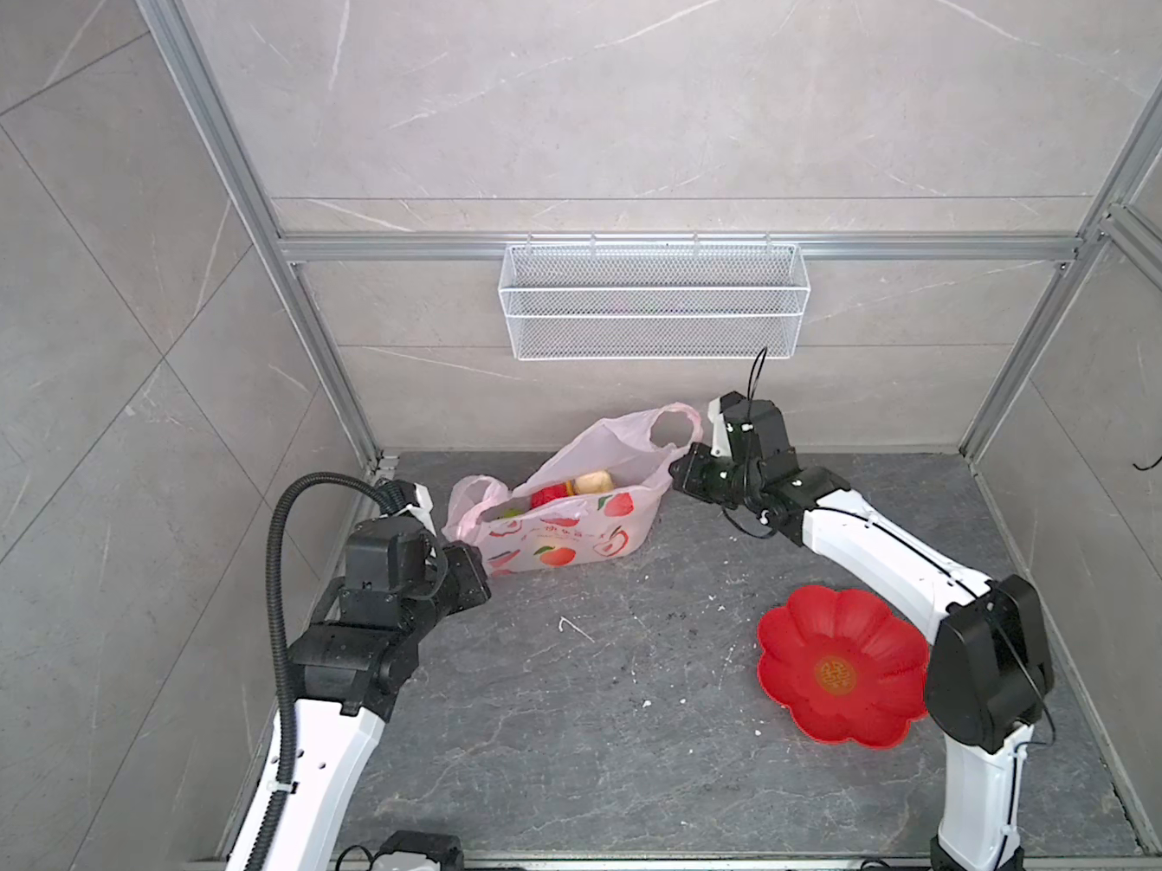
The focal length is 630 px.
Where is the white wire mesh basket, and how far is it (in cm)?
(689, 310), 95.8 cm
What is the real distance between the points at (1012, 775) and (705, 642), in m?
0.465
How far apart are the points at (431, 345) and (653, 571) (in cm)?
54.5
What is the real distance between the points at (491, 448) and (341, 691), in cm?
84.1
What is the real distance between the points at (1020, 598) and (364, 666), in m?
0.524
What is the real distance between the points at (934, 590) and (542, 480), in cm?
53.9
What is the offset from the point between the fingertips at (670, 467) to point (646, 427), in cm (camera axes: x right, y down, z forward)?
-3.4, -6.3, 3.7
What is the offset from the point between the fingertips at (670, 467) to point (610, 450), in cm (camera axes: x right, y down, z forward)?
-8.9, -3.1, 6.9
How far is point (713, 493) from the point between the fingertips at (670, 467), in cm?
12.3
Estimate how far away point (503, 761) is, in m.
0.861
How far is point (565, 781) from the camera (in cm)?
84.3
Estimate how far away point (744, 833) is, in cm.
80.5
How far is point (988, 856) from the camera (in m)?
0.623
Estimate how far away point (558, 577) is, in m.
1.053
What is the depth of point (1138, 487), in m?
0.862
